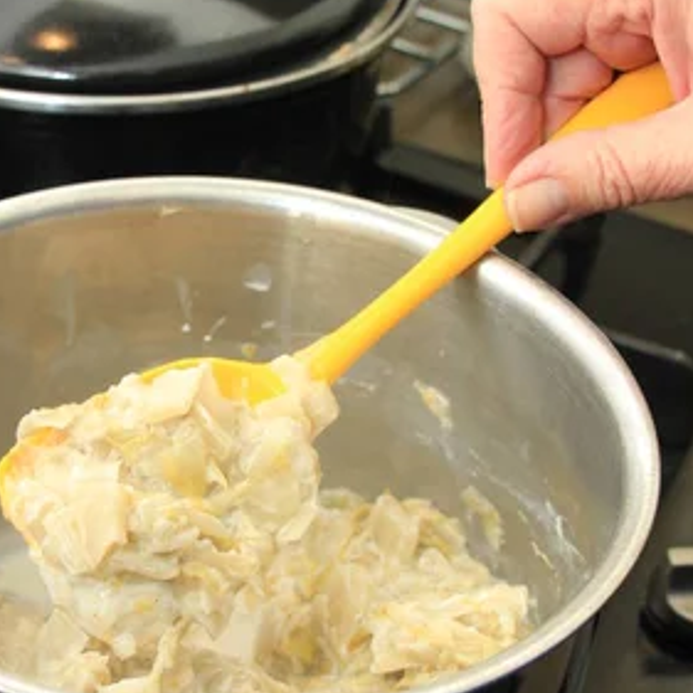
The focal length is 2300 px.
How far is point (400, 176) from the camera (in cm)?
102.7
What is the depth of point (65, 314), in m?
0.86
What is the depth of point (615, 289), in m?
1.07
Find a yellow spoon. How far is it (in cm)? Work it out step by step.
Location: (437, 262)
Edges: (235, 400), (664, 80)
Apparent span = sqrt((664 - 235)^2 + (400 - 80)^2) = 535 px
Physical span ≈ 18.9 cm
Distance = focal length * physical span / apparent span = 2300 * 18.9 / 535 = 81.3 cm
